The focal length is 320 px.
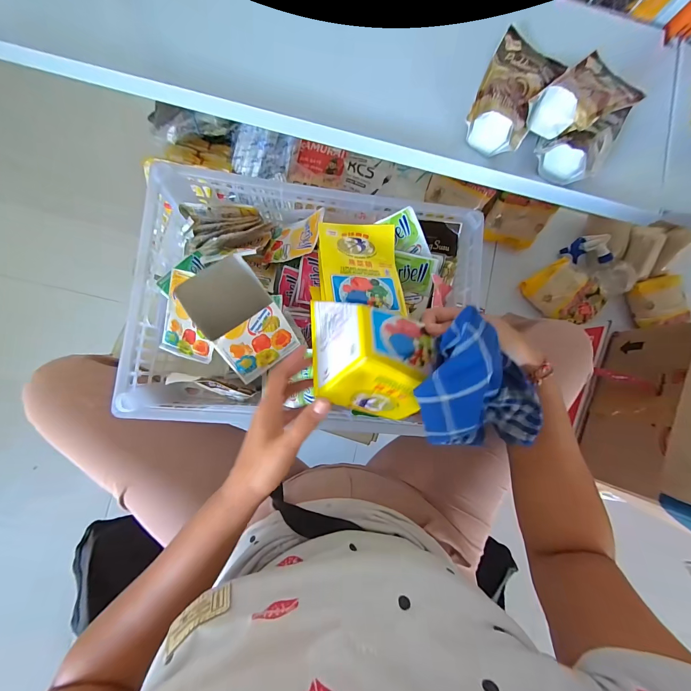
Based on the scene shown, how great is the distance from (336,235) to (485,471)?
1.222 feet

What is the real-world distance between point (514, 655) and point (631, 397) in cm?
57.9

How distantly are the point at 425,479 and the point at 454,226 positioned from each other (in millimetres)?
358

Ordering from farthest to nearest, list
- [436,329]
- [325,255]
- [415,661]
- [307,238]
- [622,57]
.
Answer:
[622,57] > [307,238] > [325,255] > [436,329] > [415,661]

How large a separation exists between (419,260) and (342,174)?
46.4 cm

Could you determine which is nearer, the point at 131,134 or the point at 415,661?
the point at 415,661

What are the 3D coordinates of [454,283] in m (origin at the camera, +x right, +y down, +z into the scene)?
(0.168, -0.095, 0.488)

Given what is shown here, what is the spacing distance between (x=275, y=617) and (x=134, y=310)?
348mm

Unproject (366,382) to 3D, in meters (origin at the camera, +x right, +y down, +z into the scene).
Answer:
(0.019, 0.034, 0.290)

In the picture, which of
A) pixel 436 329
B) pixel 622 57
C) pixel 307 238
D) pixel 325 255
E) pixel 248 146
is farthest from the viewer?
pixel 248 146

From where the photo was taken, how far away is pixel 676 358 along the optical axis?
50.4 cm

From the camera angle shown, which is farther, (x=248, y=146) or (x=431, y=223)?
(x=248, y=146)

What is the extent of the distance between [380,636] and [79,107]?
5.801 feet

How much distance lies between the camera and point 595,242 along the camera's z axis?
0.808 meters

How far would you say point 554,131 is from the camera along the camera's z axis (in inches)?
15.05

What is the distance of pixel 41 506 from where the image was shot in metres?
1.499

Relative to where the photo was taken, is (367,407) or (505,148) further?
(505,148)

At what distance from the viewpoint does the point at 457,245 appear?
1.485 ft

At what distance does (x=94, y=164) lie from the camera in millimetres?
1306

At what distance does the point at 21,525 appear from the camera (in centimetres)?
143.6

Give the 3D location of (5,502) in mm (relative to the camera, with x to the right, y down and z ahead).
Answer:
(-1458, 672, 1353)

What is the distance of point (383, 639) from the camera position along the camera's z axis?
0.191m

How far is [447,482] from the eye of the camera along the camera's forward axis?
43.7cm
